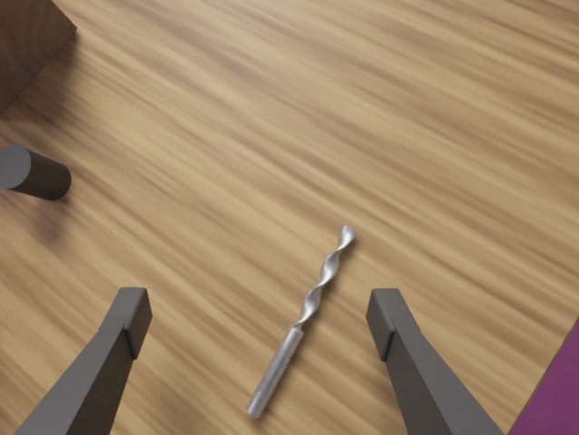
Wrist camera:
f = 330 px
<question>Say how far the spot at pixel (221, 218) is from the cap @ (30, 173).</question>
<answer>Around 7.9 centimetres, point to point.</answer>
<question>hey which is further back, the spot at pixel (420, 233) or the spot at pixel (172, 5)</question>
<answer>The spot at pixel (172, 5), it's more distant.</answer>
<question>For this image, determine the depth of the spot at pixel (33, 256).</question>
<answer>Around 14.1 centimetres.</answer>
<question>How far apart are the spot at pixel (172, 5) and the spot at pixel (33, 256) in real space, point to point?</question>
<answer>My estimate is 13.7 centimetres.</answer>
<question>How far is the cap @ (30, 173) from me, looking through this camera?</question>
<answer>12.3 centimetres from the camera.</answer>
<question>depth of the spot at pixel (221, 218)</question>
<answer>Around 13.9 centimetres.</answer>
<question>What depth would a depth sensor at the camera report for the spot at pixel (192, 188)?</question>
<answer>It's about 14.2 centimetres away.</answer>
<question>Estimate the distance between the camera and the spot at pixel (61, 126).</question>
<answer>It's roughly 15.1 centimetres from the lens.</answer>
